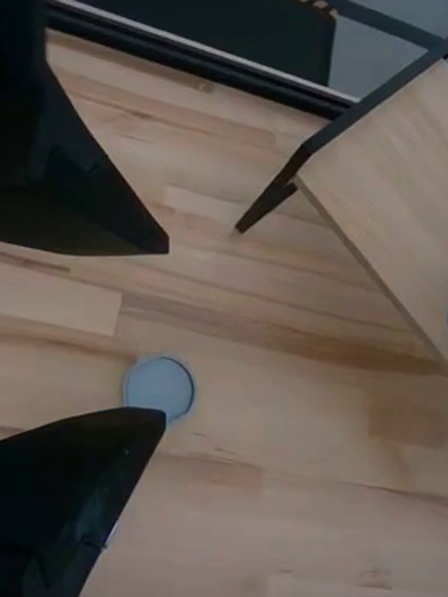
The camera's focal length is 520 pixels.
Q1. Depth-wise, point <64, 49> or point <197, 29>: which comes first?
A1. point <64, 49>

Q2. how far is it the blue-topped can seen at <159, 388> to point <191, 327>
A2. about 7.3 centimetres

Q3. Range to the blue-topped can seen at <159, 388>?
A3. about 45.1 centimetres

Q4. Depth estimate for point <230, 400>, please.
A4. about 49.5 centimetres

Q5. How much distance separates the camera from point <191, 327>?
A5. about 49.8 centimetres

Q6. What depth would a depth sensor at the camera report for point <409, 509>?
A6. about 52.1 centimetres

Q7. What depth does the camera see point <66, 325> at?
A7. about 46.8 centimetres

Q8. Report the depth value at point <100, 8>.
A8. about 52.0 centimetres

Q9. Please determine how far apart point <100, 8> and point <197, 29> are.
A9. about 109.0 centimetres

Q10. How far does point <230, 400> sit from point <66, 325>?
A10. about 16.8 centimetres

